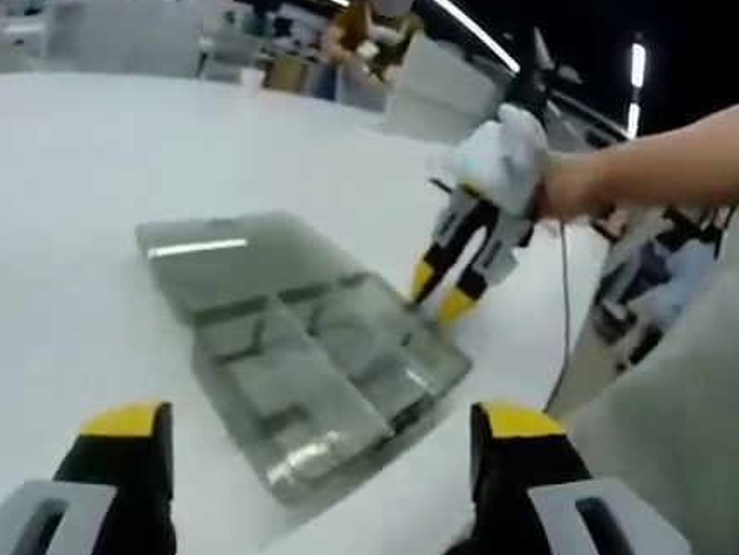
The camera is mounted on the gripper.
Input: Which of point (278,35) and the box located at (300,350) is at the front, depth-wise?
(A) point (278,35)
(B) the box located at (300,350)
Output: (B)
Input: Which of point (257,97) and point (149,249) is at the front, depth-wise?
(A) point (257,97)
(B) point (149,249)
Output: (B)
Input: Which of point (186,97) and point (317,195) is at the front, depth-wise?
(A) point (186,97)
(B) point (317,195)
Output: (B)
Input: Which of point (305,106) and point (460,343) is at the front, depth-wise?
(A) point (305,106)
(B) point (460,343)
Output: (B)
